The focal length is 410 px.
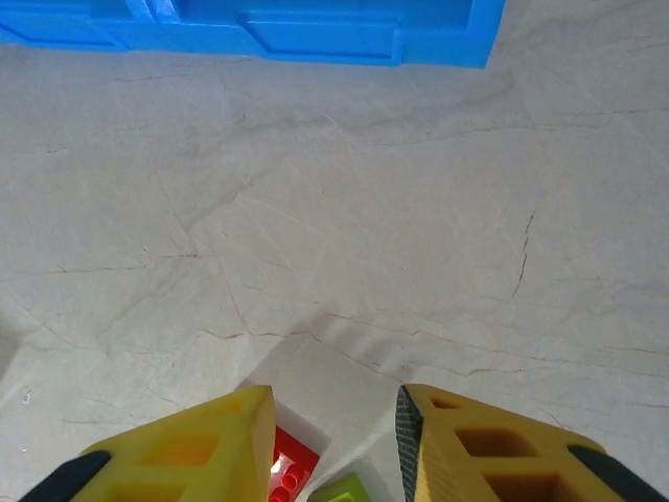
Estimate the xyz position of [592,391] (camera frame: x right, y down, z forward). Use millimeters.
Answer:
(132, 70, 204)

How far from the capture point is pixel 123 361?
0.855ft

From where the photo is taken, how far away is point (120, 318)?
0.856 ft

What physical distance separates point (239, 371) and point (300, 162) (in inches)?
5.04

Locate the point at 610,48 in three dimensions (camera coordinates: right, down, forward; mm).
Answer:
(140, -101, 202)

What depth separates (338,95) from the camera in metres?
0.23

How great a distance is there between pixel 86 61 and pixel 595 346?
0.34 meters

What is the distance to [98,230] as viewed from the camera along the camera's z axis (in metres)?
0.26

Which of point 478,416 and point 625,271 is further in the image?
point 625,271

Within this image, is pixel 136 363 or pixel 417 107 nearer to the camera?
pixel 417 107

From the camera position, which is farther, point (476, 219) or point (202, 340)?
point (202, 340)

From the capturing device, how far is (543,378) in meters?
0.21

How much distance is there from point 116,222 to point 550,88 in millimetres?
263

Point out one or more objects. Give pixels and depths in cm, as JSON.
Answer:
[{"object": "red brick", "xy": [289, 468], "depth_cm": 21.7}]

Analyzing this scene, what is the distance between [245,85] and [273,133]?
3.5 cm

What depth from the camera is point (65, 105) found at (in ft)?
0.88

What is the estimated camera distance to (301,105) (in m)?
0.23

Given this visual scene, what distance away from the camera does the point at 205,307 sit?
9.78 inches
